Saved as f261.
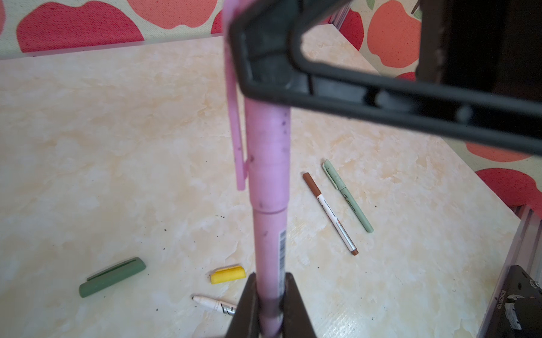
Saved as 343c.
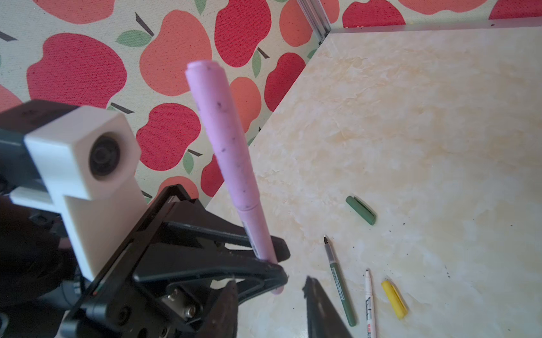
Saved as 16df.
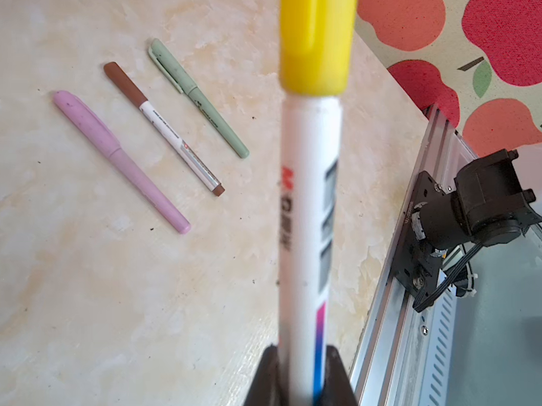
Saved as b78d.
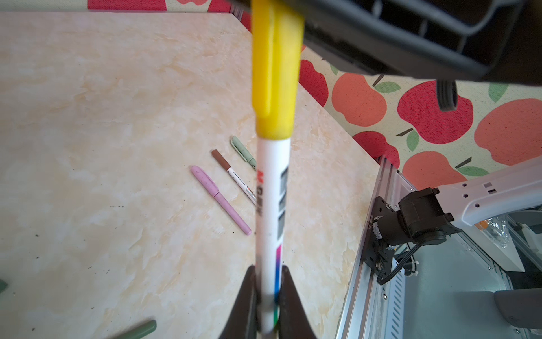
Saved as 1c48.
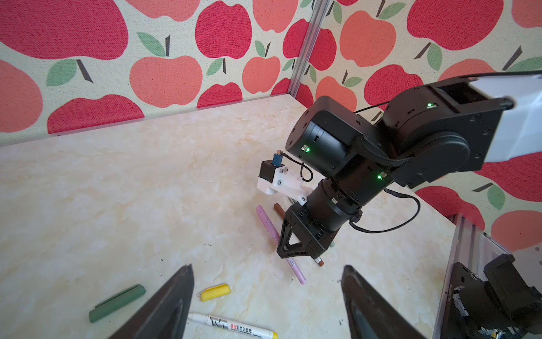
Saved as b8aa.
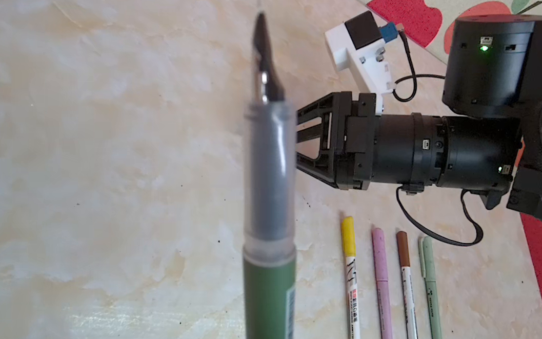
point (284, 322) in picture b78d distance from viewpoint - 0.062 m
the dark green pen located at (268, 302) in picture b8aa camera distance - 0.072 m
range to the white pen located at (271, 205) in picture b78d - 0.059 m
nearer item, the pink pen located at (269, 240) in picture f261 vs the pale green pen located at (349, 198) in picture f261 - the pink pen
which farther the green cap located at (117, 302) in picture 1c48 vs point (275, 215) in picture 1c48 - point (275, 215) in picture 1c48
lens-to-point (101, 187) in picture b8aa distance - 0.256 m
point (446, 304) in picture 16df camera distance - 0.450 m
